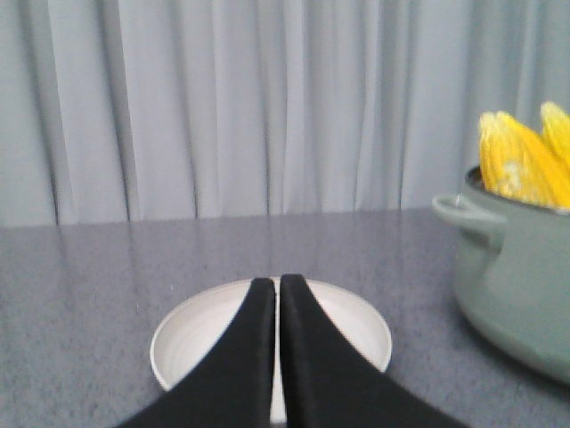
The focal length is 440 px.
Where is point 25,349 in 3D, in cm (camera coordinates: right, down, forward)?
(-22.9, 14.3, 41.6)

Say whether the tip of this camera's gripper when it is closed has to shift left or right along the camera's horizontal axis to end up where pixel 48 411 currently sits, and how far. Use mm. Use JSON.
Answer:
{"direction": "left", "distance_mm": 167}

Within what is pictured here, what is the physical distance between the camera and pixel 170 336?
15.09 inches

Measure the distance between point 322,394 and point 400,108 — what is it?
0.757 meters

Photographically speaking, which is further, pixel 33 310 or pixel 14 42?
pixel 14 42

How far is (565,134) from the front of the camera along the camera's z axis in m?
0.441

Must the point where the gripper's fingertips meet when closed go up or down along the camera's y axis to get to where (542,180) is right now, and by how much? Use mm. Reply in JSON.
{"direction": "up", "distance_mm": 42}

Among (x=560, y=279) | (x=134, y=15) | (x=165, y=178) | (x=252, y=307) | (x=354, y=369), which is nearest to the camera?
(x=354, y=369)

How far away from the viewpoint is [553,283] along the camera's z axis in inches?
12.03

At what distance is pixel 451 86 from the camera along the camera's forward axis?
0.745 metres

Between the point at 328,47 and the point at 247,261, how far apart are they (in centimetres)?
38.9

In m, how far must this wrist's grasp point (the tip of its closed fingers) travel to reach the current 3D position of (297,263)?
0.458

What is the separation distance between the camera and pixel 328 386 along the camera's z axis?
0.225 ft

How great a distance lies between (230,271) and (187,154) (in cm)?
28.8

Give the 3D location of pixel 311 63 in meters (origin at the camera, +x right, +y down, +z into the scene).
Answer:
(0.064, -0.216, 0.730)

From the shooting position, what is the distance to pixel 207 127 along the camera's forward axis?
30.19 inches

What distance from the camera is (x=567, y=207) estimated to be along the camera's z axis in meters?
0.383

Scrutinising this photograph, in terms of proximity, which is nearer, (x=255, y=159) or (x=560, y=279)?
(x=560, y=279)

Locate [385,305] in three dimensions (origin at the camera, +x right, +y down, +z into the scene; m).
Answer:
(0.118, 0.115, 0.462)

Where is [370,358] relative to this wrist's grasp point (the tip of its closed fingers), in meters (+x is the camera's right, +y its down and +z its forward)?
(0.078, 0.098, 0.230)

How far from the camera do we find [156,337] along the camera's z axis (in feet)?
1.211

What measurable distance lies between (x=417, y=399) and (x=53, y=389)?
37.5 cm

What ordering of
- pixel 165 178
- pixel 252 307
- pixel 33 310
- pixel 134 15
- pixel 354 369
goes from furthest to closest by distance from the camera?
pixel 165 178, pixel 134 15, pixel 33 310, pixel 252 307, pixel 354 369

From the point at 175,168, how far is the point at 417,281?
449 millimetres

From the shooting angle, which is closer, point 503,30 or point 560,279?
point 560,279

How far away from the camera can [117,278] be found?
0.555 meters

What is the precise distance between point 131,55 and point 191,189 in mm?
240
